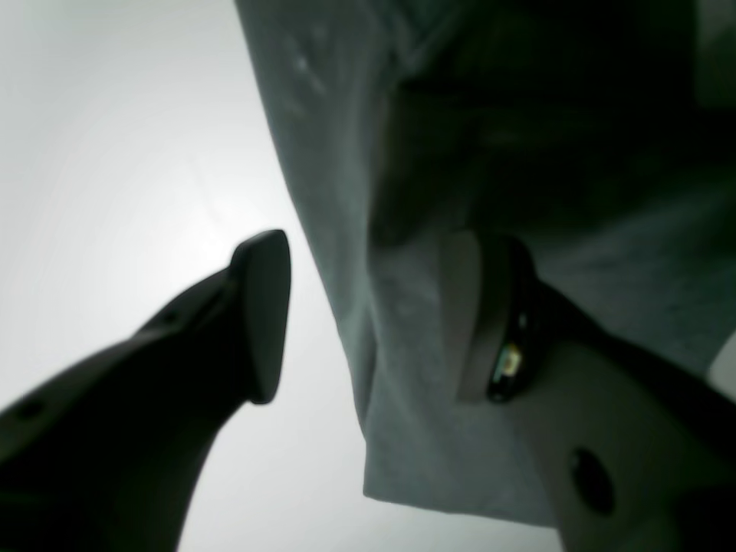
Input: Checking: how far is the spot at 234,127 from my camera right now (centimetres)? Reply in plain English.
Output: Estimated at 15.0 centimetres.
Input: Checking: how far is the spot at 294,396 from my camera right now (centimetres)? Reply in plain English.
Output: Estimated at 20.6 centimetres.
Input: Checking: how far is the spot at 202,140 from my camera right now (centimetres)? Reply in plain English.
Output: Estimated at 15.3 centimetres.
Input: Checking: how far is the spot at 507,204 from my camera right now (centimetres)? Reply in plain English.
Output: Estimated at 13.2 centimetres.
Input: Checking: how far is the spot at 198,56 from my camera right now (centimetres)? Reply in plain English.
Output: Estimated at 14.0 centimetres.
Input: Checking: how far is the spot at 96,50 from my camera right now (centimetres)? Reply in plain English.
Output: Estimated at 14.3 centimetres.
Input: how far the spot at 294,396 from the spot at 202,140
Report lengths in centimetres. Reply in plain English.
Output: The distance is about 12.4 centimetres.
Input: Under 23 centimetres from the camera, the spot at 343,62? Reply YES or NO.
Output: YES
